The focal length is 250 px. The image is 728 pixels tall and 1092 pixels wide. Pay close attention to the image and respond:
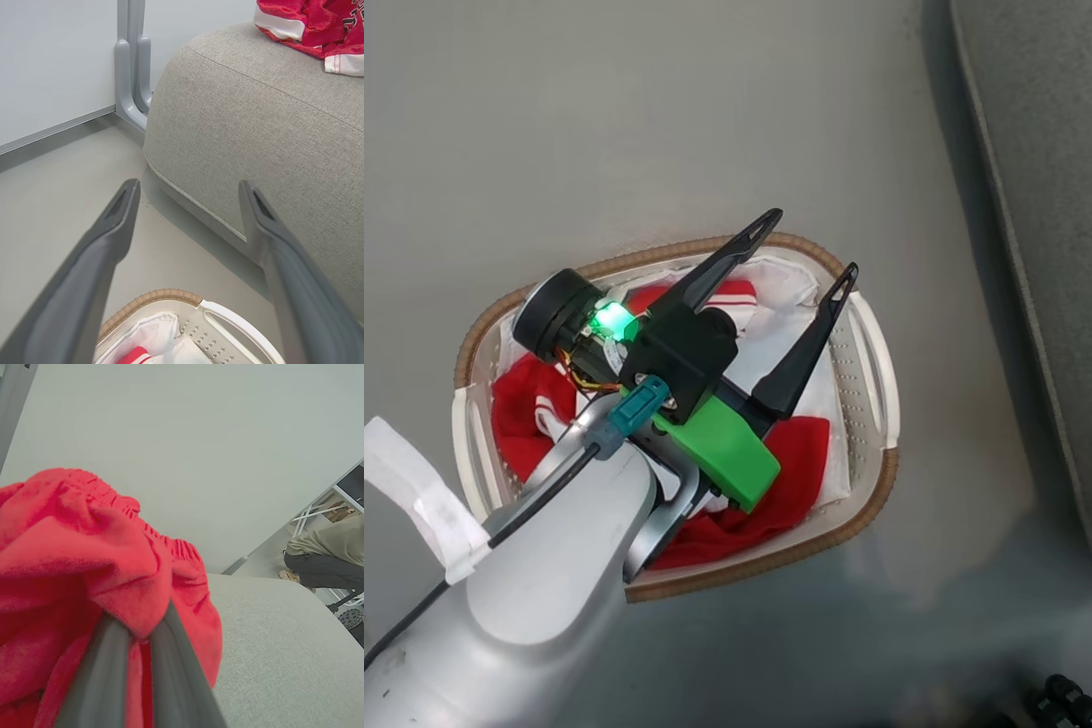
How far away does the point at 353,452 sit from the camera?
0.852m

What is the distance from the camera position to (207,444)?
0.550 m

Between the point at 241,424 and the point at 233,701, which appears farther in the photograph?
the point at 241,424

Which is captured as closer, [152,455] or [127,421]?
[127,421]

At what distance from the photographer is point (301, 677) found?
1.300 ft

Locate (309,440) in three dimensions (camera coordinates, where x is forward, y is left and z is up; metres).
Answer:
(0.701, -0.311, 0.261)

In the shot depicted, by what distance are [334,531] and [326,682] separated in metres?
1.608

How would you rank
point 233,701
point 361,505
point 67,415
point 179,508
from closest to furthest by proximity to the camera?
point 233,701, point 67,415, point 179,508, point 361,505

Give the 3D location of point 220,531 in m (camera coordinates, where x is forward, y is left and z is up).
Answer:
(0.824, -0.117, 0.045)

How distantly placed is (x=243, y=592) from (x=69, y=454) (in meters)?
0.417

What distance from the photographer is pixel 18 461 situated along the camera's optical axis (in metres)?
0.380

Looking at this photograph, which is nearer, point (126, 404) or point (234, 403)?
point (126, 404)

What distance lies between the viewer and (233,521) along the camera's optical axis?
0.816 m

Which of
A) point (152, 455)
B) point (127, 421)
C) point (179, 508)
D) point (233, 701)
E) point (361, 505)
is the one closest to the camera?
point (233, 701)

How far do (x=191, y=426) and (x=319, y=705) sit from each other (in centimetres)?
50.5

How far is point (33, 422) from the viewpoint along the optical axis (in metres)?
0.356

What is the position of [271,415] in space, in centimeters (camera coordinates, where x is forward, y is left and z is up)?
(57.5, -18.1, 27.1)

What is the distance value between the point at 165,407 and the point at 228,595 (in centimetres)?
34.8

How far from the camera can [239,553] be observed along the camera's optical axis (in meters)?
0.994

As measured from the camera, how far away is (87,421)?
398 mm

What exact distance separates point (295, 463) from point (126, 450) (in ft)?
1.603

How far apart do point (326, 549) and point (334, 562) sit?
3.78 inches

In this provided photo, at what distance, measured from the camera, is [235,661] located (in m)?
0.320
